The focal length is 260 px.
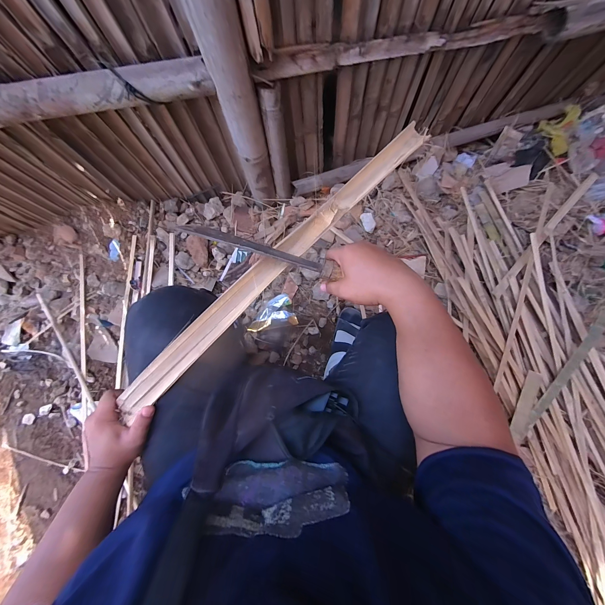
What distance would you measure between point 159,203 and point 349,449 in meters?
0.828

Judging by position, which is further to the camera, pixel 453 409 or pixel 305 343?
pixel 305 343

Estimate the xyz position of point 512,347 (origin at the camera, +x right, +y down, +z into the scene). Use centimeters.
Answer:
(56.3, 12.1, 68.7)

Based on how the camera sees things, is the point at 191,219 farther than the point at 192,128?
Yes

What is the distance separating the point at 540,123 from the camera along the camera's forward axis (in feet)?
2.746

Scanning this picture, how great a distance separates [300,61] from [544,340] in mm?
899

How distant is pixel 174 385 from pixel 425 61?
2.742 feet

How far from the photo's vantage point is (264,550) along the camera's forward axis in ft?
0.680

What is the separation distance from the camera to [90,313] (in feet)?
2.433

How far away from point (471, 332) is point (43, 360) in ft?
4.106

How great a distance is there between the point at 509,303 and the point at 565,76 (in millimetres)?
705

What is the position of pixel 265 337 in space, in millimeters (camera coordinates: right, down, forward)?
(-115, 108, 793)

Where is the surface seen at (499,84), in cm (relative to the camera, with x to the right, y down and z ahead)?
(54.4, -60.3, 70.8)

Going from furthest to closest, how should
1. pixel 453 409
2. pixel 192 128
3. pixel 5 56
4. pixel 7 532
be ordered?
pixel 7 532 > pixel 192 128 > pixel 5 56 > pixel 453 409

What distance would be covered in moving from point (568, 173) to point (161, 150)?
1208mm

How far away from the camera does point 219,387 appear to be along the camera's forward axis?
38.0 centimetres

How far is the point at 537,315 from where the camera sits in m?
0.704

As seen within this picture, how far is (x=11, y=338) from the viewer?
29.68 inches

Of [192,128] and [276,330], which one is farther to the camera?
[276,330]

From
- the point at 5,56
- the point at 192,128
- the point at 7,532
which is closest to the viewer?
the point at 5,56

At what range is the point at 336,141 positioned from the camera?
0.725m

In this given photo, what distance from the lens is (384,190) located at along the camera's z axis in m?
0.806

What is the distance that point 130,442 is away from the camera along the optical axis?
1.205 ft
